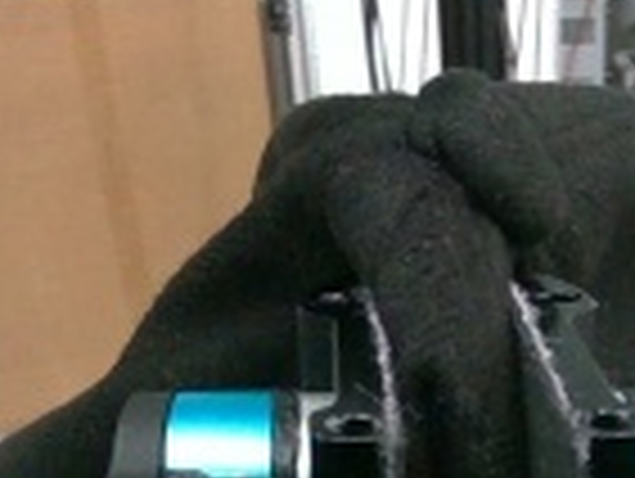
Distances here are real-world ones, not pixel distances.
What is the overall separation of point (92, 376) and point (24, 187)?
436mm

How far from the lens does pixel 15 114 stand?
1.851 metres

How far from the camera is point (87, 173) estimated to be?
1.943 meters

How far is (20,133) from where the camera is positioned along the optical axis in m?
1.863

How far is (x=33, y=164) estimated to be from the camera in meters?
1.893

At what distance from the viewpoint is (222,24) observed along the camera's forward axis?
1985mm

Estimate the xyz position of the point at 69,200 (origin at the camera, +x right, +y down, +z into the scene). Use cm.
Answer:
(-48.6, -7.3, 194.5)

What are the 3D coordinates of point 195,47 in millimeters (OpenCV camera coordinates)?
(-240, -376, 1972)

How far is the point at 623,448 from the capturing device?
77mm

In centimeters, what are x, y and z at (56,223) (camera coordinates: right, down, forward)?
(-51.4, -2.8, 194.7)

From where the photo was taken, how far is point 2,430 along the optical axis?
202.5cm

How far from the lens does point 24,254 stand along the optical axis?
6.353ft

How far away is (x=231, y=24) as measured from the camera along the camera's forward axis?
199.5 centimetres
